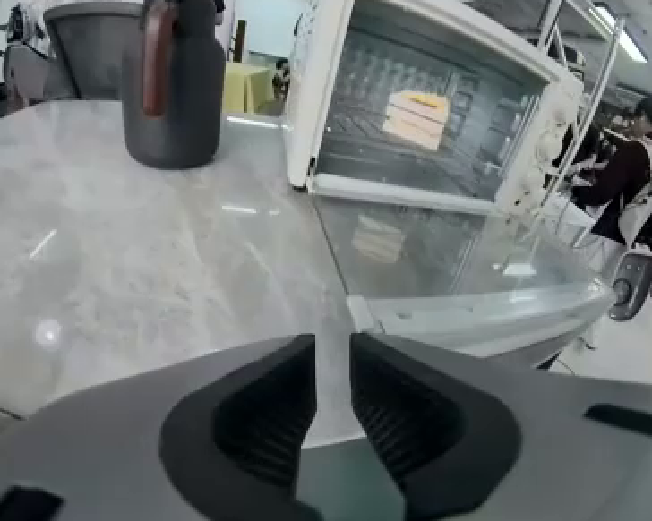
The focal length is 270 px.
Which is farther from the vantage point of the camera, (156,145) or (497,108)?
(497,108)

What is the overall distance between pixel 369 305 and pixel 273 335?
72 millimetres

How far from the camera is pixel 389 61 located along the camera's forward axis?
41.3cm

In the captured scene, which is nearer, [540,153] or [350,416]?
[350,416]

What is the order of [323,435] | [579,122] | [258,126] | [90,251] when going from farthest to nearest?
[579,122] → [258,126] → [90,251] → [323,435]

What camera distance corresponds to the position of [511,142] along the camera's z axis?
353mm

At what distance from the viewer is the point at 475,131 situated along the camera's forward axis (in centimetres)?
42.5

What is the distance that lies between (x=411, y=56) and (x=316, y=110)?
1.051ft

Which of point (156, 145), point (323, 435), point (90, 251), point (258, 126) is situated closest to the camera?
point (323, 435)

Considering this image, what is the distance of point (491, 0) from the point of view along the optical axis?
94.3 centimetres

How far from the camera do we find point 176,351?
16.0cm

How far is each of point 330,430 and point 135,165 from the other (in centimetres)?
37.0

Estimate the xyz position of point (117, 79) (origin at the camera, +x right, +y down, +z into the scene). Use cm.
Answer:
(-66.7, -53.1, 59.9)

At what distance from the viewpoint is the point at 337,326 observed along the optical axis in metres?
0.204

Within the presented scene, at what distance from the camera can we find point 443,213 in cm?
38.8

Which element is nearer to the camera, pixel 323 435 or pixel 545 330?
pixel 323 435

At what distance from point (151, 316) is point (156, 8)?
0.875ft

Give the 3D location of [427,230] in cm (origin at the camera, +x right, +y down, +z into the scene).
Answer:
(13.3, -3.7, 34.0)

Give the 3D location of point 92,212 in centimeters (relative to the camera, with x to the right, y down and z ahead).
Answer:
(-23.6, -3.8, 22.1)

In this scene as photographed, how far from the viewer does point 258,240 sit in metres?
0.256

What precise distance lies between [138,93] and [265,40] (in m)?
5.524

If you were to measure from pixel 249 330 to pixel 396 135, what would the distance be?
32.5 centimetres

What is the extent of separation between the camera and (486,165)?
41.0 cm
